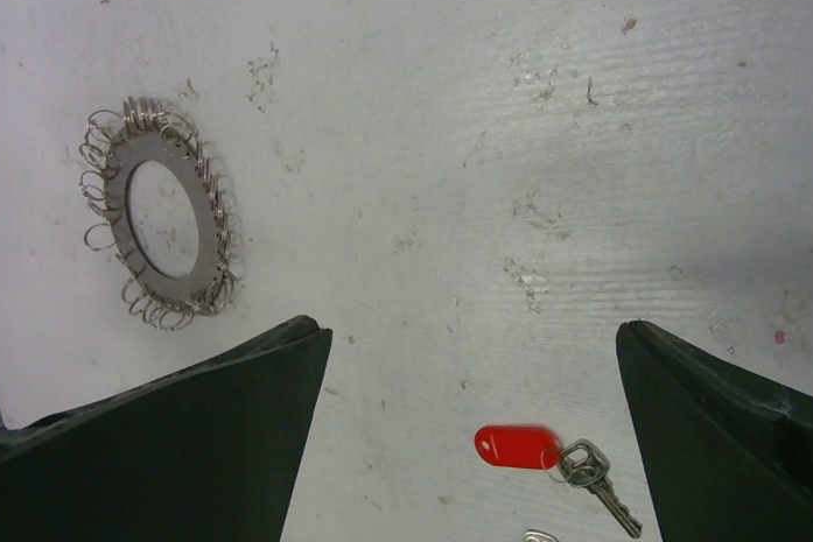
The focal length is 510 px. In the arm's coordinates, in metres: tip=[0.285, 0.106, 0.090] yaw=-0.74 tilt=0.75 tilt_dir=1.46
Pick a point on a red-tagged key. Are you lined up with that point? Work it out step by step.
Red-tagged key: pixel (513, 445)
Going straight down, the gripper lands at: (567, 253)
Offset right in the image ~ -0.022 m
Offset up in the image ~ -0.105 m
Image right, in the arm's axes = (cos(yaw), sin(yaw)) = (cos(-0.74), sin(-0.74)) = (0.738, -0.674)
Image up, in the arm's axes = (-sin(yaw), cos(yaw)) = (0.674, 0.738)
Move = offset right * image right + offset up * image up = -0.022 * (0.738, -0.674) + (-0.105) * (0.674, 0.738) = (-0.087, -0.063) m
New position = tip + move = (0.285, 0.106) + (-0.087, -0.063) = (0.198, 0.043) m
Distance to move = sqrt((-0.087)**2 + (-0.063)**2) = 0.107 m
Lined up (within 0.02 m)? 0.107 >= 0.02, so no
